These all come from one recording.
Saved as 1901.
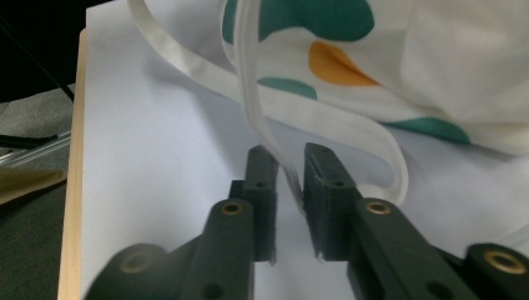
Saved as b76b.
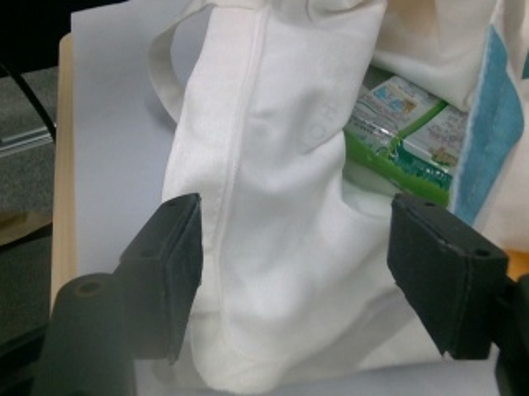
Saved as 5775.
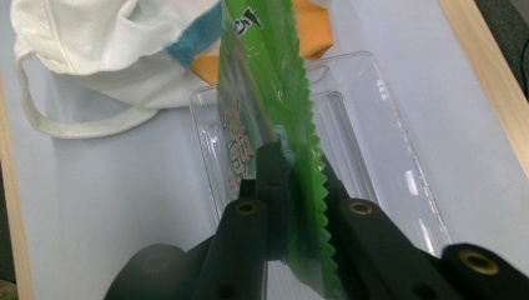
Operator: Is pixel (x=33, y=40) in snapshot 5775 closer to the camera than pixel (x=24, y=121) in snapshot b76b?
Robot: Yes.
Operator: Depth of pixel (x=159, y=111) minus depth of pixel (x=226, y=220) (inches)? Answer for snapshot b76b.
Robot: ~6.0 in.
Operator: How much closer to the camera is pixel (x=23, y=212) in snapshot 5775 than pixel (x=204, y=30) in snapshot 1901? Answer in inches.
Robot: 2.4 in.
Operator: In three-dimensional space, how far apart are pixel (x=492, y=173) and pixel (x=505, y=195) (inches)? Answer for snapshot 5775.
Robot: ~1.0 in.
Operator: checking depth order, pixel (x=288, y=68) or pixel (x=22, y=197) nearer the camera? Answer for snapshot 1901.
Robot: Pixel (x=288, y=68).
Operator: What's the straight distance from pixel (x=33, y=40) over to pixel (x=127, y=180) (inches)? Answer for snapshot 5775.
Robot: ~5.4 in.
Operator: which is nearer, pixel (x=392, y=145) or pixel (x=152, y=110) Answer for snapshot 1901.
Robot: Pixel (x=392, y=145).
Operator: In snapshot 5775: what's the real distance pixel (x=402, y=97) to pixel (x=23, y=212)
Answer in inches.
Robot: ~15.9 in.
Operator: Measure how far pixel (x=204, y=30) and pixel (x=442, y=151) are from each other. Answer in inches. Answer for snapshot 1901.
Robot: ~10.7 in.
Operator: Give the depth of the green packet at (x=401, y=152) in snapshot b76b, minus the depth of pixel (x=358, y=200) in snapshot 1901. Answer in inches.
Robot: 5.7 in.
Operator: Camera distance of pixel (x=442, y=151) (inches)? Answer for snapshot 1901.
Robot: ~6.9 in.
